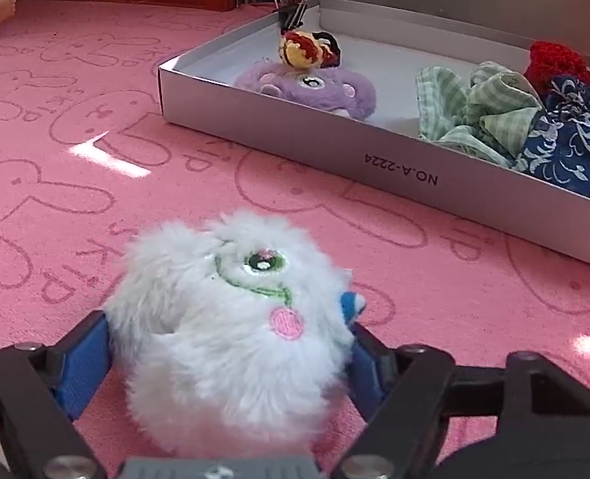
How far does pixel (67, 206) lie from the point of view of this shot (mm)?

232 mm

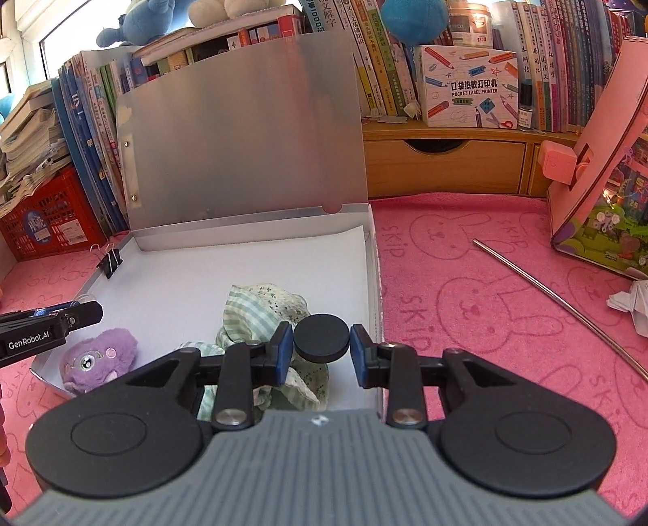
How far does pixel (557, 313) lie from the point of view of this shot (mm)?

188 mm

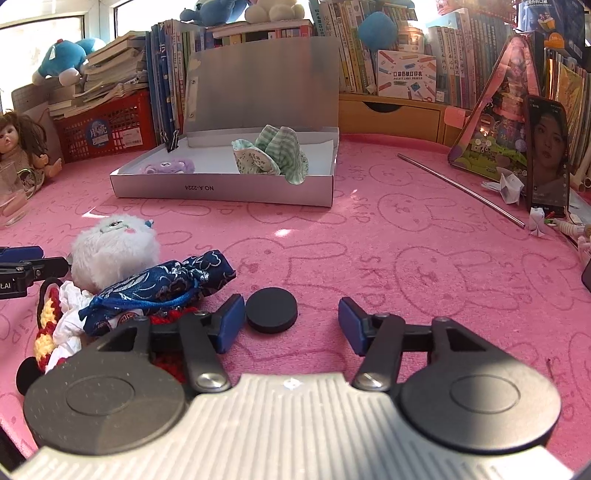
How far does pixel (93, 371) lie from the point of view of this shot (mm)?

49 mm

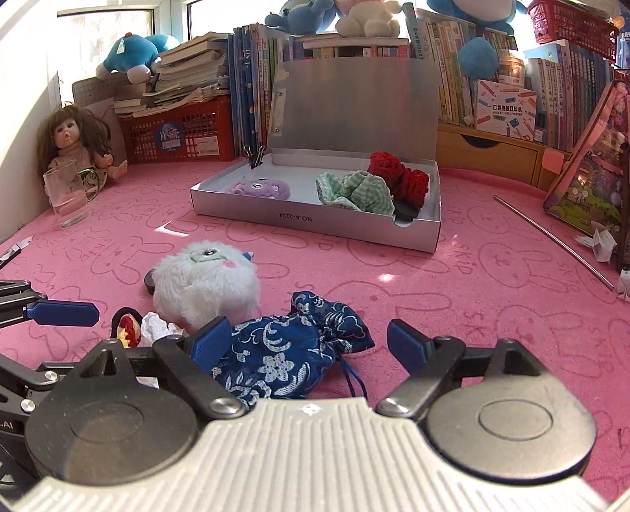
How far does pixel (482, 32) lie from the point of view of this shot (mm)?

363 mm

